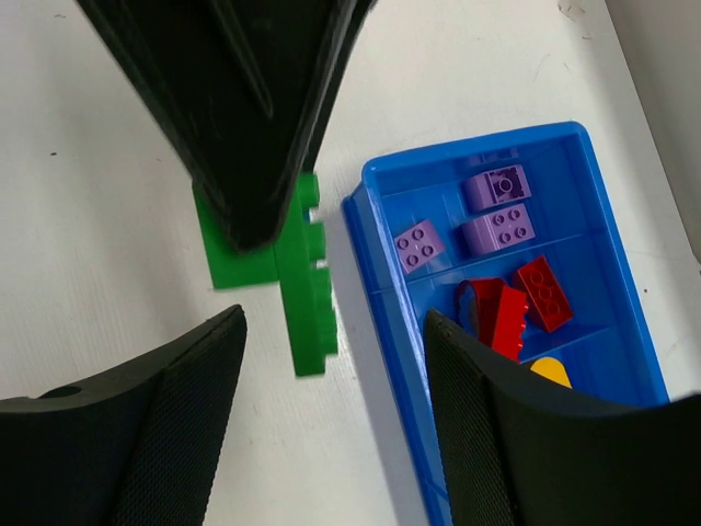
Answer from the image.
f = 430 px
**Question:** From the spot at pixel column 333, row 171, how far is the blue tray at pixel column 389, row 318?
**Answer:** 140 mm

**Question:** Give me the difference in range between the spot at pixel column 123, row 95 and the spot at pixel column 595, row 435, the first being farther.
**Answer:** 298 mm

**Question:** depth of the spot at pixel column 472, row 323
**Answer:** 355 mm

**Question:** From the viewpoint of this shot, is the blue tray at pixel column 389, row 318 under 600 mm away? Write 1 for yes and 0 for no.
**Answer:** 1

